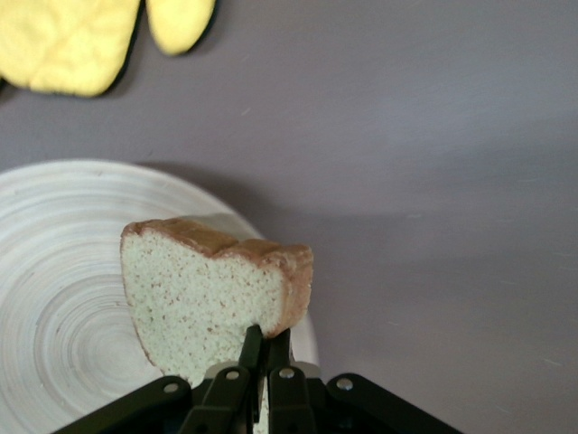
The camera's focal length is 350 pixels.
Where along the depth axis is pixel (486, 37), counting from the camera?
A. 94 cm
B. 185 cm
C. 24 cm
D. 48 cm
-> C. 24 cm
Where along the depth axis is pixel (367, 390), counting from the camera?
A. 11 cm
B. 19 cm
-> A. 11 cm
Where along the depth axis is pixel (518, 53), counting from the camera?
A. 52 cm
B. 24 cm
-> B. 24 cm
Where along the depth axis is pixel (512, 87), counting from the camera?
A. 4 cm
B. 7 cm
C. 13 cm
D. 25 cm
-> D. 25 cm
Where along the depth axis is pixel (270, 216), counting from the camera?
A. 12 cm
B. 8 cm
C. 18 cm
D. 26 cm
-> D. 26 cm
